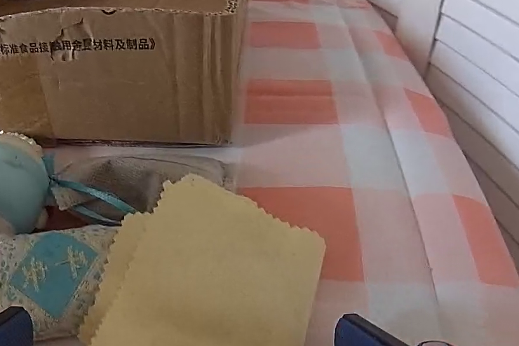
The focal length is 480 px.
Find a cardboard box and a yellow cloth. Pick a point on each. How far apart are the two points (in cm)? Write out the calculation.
Cardboard box: pixel (107, 39), depth: about 20.8 cm
Yellow cloth: pixel (195, 326), depth: about 14.4 cm
Offset in the image plane: about 12.0 cm
Depth offset = 20.8 - 14.4 = 6.4 cm
Total distance = sqrt(offset in the image plane^2 + depth offset^2) = sqrt(12.0^2 + 6.4^2) = 13.6 cm
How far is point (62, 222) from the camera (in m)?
0.199
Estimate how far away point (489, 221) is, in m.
0.197
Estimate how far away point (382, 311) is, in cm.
16.6
